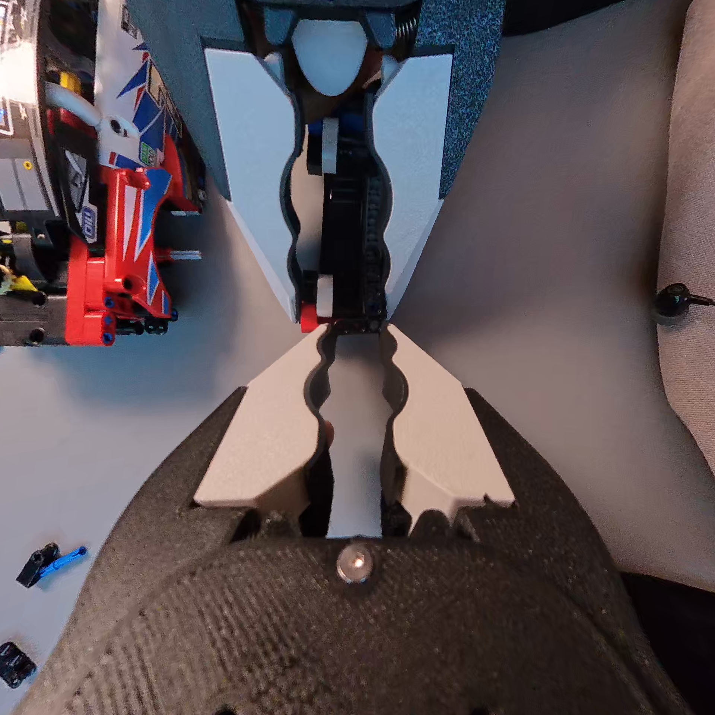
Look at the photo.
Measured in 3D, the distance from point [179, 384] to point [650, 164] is 30.2 cm.
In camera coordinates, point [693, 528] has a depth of 16.5 cm.
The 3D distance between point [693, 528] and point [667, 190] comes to 18.3 cm.
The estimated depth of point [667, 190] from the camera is 15.5 cm.
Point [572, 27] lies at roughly 17.7 cm from the camera.
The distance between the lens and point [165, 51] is 8.5 cm.
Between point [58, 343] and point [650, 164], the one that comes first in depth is point [58, 343].
